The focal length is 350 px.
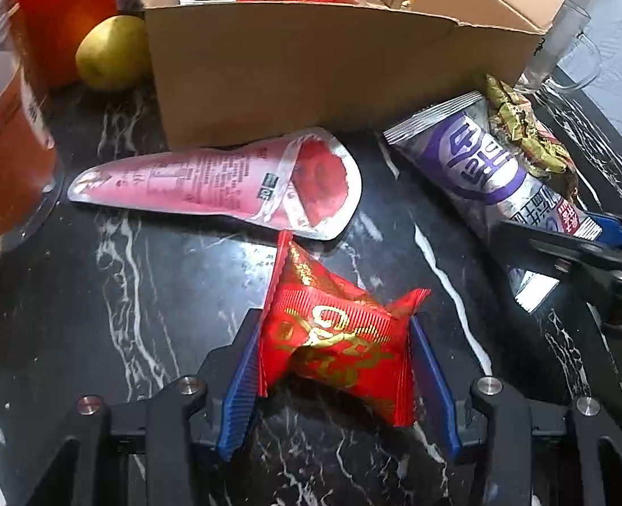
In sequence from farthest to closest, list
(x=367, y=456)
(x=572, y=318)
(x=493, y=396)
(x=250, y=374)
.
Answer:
(x=572, y=318) > (x=367, y=456) > (x=250, y=374) > (x=493, y=396)

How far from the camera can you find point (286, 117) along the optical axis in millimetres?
177

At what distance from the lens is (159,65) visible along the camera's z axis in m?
0.127

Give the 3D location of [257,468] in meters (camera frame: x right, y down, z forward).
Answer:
(-0.021, 0.082, 0.114)

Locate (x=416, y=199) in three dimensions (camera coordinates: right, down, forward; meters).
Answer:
(0.058, -0.029, 0.184)

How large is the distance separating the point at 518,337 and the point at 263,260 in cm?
13.2

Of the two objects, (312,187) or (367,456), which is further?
(312,187)

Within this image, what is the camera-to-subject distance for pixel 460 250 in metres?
0.172

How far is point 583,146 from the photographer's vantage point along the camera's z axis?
0.247 metres

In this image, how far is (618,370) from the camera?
144 mm

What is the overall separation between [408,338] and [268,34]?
132mm

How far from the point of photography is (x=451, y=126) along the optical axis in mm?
163

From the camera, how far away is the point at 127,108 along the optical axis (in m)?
0.194

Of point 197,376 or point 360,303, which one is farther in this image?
point 360,303

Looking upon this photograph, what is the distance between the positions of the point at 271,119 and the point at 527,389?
0.191 m

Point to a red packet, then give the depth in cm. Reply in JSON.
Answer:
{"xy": [337, 335], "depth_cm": 10.2}

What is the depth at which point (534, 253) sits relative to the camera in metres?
0.115

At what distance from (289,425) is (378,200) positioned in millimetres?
119
